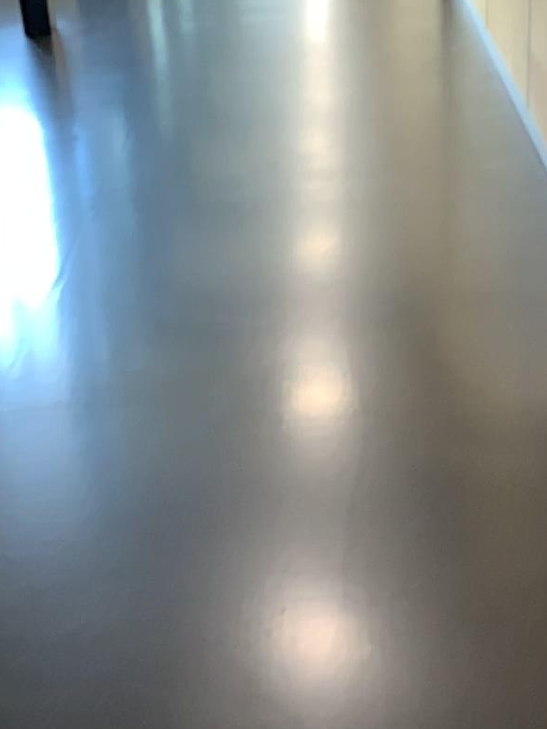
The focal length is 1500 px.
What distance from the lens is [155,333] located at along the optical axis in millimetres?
4054

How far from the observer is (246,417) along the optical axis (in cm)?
355

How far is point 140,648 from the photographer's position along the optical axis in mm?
2702

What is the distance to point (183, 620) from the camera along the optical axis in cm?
278

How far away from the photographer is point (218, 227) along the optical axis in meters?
4.85

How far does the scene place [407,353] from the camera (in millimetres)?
3844

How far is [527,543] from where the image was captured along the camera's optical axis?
9.69ft

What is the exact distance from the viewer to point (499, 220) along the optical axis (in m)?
4.78

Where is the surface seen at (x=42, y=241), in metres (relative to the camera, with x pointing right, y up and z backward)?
(-0.73, 0.39, -4.79)

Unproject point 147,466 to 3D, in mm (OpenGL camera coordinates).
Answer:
(-277, -225, -3345)

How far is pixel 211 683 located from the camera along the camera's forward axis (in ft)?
8.50
